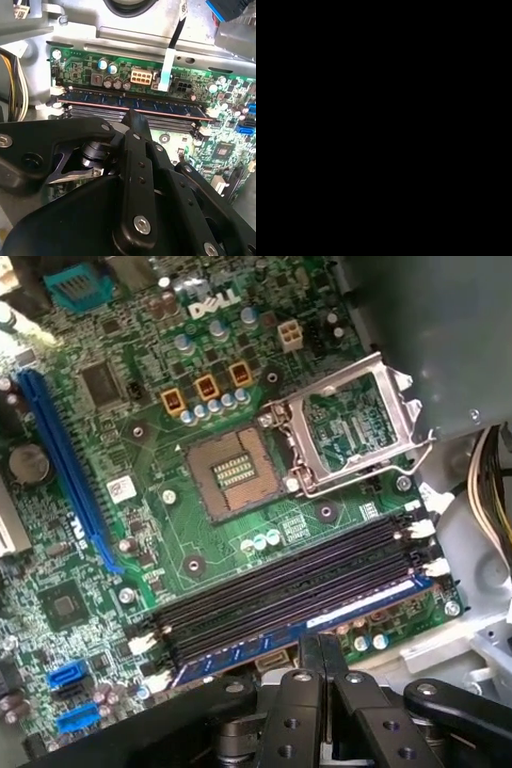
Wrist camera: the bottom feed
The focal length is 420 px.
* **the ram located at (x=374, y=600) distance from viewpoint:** 195 mm.
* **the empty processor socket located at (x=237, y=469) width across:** 39 mm.
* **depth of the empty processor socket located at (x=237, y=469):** 218 mm.
